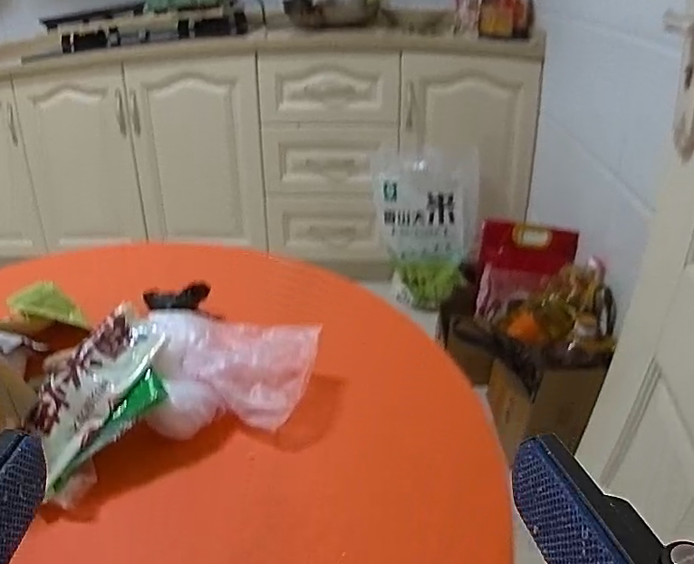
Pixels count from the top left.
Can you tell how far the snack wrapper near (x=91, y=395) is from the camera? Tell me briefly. Somewhere near 30 cm.
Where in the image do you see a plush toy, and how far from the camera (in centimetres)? The camera can't see the plush toy from here.
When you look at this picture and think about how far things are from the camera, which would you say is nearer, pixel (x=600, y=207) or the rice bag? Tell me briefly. Pixel (x=600, y=207), by the look of it.
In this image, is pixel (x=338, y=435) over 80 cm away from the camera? No.
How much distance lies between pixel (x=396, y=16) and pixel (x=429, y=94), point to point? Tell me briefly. Roughly 37 cm in a straight line.
